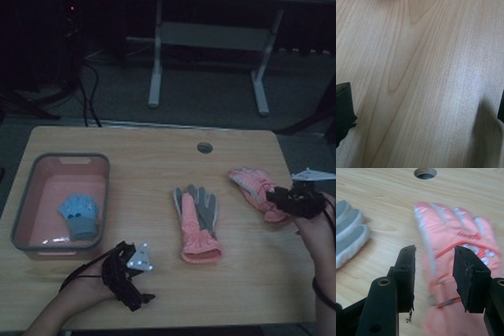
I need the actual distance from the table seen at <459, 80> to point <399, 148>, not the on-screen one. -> It comes to 6 centimetres.
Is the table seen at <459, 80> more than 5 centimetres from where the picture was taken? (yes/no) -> yes
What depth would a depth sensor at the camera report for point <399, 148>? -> It's about 9 centimetres away.
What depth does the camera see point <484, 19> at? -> Point <484, 19> sits about 13 centimetres away.
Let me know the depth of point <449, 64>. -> Its depth is about 11 centimetres.
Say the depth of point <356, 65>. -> Point <356, 65> sits about 11 centimetres away.
